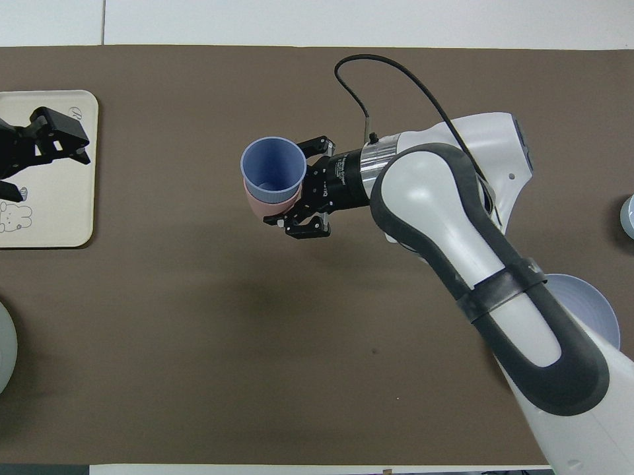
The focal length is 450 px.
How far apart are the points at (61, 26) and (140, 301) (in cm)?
57.6
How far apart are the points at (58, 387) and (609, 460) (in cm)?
82.1
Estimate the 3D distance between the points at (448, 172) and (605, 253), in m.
0.653
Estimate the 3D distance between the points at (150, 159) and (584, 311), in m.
0.865
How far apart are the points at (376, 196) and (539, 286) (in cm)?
15.4
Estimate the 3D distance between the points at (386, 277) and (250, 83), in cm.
46.0
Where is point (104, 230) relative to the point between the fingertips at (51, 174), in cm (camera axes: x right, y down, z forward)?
-7.4, 6.0, 32.6
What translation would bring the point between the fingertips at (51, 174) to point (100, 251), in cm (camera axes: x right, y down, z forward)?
-8.1, 9.8, 32.5
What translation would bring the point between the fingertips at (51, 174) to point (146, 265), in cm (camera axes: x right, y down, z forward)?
0.5, 12.6, 32.8
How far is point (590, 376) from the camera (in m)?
0.315
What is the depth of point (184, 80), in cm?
89.0
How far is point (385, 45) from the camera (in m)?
0.902
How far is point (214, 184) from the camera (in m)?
0.873
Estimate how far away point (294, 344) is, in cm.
83.8
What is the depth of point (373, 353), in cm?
83.8
